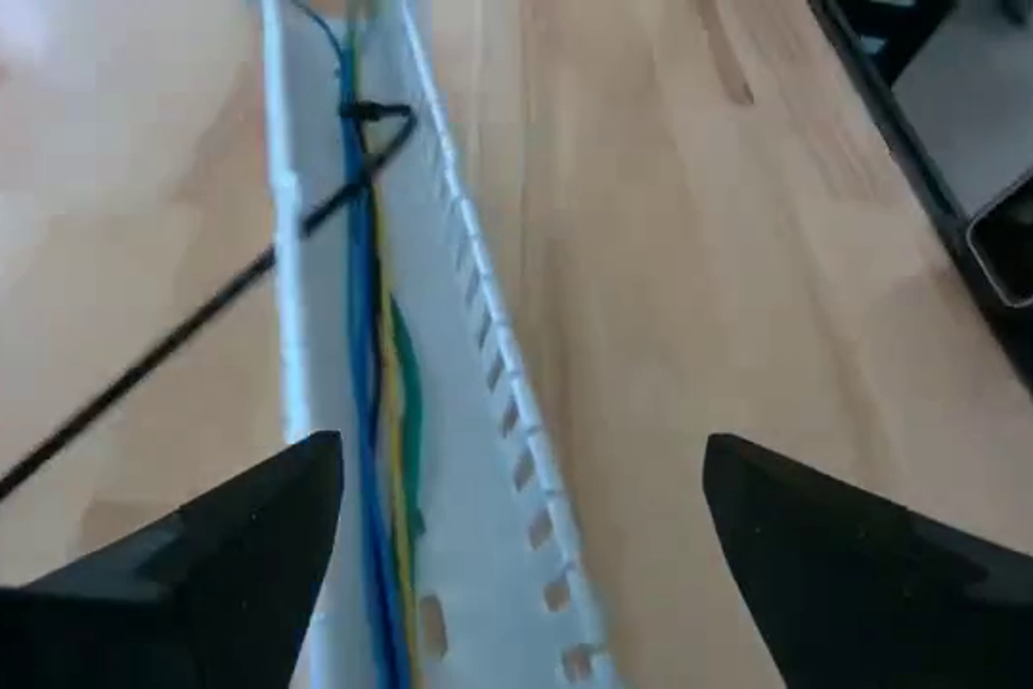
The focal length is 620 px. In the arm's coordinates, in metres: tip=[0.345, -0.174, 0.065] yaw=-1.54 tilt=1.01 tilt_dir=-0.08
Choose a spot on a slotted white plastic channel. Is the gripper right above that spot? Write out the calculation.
Slotted white plastic channel: at (498, 557)
Spot straight below the gripper: (460, 584)
Offset right in the image ≈ 0.010 m
Offset up in the image ≈ 0.008 m
Image right, in the arm's axes = (cos(yaw), sin(yaw)) = (cos(-1.54), sin(-1.54)) = (0.031, -1.000)
Image up, in the arm's axes = (-sin(yaw), cos(yaw)) = (1.000, 0.031)
Move = offset right · image right + offset up · image up = 0.010 · (0.031, -1.000) + 0.008 · (1.000, 0.031) = (0.008, -0.010) m
Goal = tip + move = (0.345, -0.174) + (0.008, -0.010) = (0.353, -0.184) m
Distance to move = √(0.008² + (-0.010)²) = 0.013 m
Lined up (within 0.02 m)? 0.013 < 0.02, so yes
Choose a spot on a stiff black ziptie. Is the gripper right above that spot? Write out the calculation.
Stiff black ziptie: at (243, 280)
Spot straight below the gripper: (460, 584)
Offset right in the image ≈ -0.076 m
Offset up in the image ≈ 0.096 m
Image right, in the arm's axes = (cos(yaw), sin(yaw)) = (cos(-1.54), sin(-1.54)) = (0.031, -1.000)
Image up, in the arm's axes = (-sin(yaw), cos(yaw)) = (1.000, 0.031)
Move = offset right · image right + offset up · image up = -0.076 · (0.031, -1.000) + 0.096 · (1.000, 0.031) = (0.094, 0.079) m
Goal = tip + move = (0.345, -0.174) + (0.094, 0.079) = (0.439, -0.095) m
Distance to move = √(0.094² + 0.079²) = 0.123 m
Lined up (within 0.02 m)? 0.123 ≥ 0.02, so no
